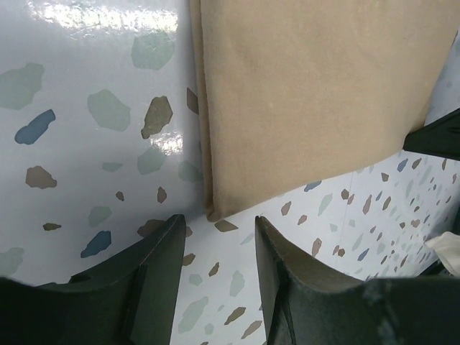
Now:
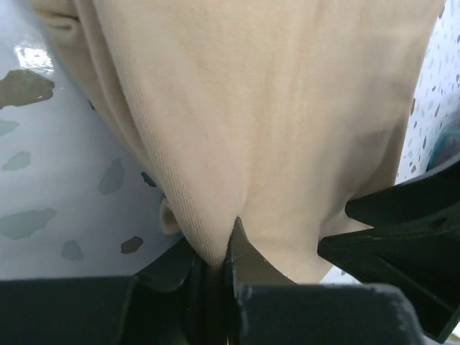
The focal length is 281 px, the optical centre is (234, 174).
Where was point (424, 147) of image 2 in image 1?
out of view
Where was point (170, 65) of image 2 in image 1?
out of view
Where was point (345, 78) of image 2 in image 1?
out of view
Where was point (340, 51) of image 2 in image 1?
out of view
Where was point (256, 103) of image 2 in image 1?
out of view
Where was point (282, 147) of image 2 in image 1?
out of view
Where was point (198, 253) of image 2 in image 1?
on the gripper
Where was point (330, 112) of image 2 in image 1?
out of view
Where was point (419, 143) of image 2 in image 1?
out of view
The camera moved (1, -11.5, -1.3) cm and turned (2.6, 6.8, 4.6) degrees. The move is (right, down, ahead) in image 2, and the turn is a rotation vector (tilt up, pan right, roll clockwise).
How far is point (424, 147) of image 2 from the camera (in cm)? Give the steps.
Match in image 1: out of view, so can't triangulate
Depth: about 41.4 cm
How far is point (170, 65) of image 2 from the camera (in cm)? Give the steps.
Match in image 1: out of view, so can't triangulate
Depth: about 11.0 cm
